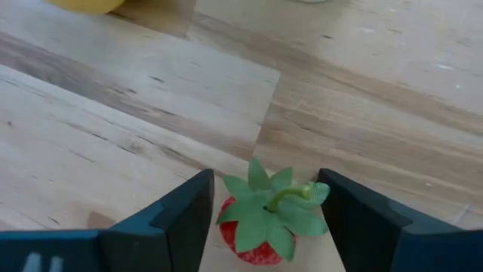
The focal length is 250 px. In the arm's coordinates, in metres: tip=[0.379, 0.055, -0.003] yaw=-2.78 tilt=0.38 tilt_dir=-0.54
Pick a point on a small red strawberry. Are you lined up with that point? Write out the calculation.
Small red strawberry: at (259, 226)
Spot straight below the gripper: (267, 178)
Error right in the image ≈ 0.001 m
Error up in the image ≈ -0.013 m
Image right, in the arm's axes = (cos(yaw), sin(yaw)) = (cos(-2.78), sin(-2.78)) = (-0.935, -0.354)
Image up, in the arm's axes = (-sin(yaw), cos(yaw)) = (0.354, -0.935)
Move = error right * image right + error up * image up = 0.001 * (-0.935, -0.354) + (-0.013) * (0.354, -0.935) = (-0.006, 0.012) m
Goal = tip + move = (0.379, 0.055) + (-0.006, 0.012) = (0.373, 0.067) m
Length of the move = sqrt((-0.006)^2 + 0.012^2) = 0.013 m
Lined up (within 0.02 m)? 0.013 < 0.02, so yes
